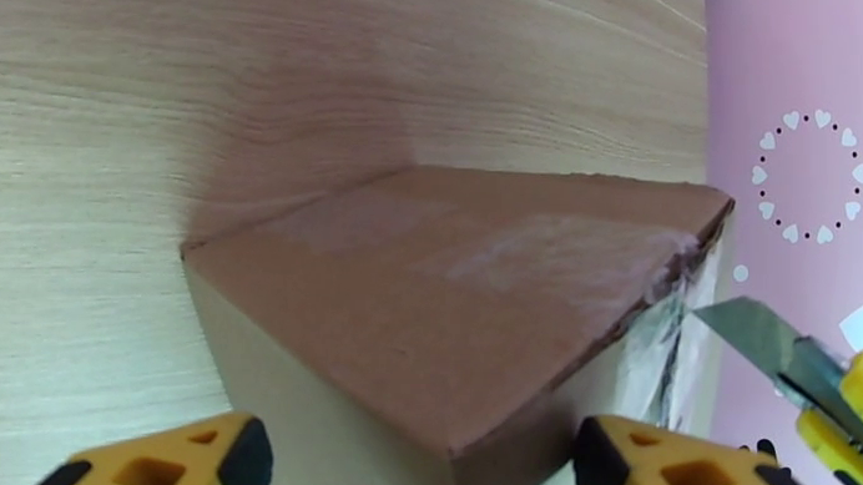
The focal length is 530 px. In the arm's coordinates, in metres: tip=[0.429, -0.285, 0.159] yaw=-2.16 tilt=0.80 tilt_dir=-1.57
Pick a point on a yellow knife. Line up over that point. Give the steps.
Yellow knife: pixel (812, 379)
Going straight down, the gripper lands at: (431, 441)
Offset right in the picture ≈ 0.050 m
Offset up in the picture ≈ 0.009 m
Picture right, in the arm's axes = (cos(yaw), sin(yaw)) = (cos(-2.16), sin(-2.16)) = (-0.556, -0.831)
Picture up, in the arm's axes = (-sin(yaw), cos(yaw)) = (0.831, -0.556)
Move = offset right × picture right + offset up × picture up = 0.050 × (-0.556, -0.831) + 0.009 × (0.831, -0.556) = (-0.020, -0.047) m
Goal = tip + move = (0.429, -0.285) + (-0.020, -0.047) = (0.409, -0.332) m
Distance to move = √((-0.020)² + (-0.047)²) = 0.051 m
Lined up before moving (within 0.02 m)? 0.051 ≥ 0.02, so no
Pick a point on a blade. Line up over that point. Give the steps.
Blade: pixel (745, 327)
Going straight down, the gripper lands at: (431, 441)
Offset right in the picture ≈ 0.055 m
Offset up in the picture ≈ 0.017 m
Picture right, in the arm's axes = (cos(yaw), sin(yaw)) = (cos(-2.16), sin(-2.16)) = (-0.556, -0.831)
Picture up, in the arm's axes = (-sin(yaw), cos(yaw)) = (0.831, -0.556)
Move = offset right × picture right + offset up × picture up = 0.055 × (-0.556, -0.831) + 0.017 × (0.831, -0.556) = (-0.016, -0.055) m
Goal = tip + move = (0.429, -0.285) + (-0.016, -0.055) = (0.413, -0.340) m
Distance to move = √((-0.016)² + (-0.055)²) = 0.057 m
Lined up before moving (within 0.02 m)? 0.057 ≥ 0.02, so no
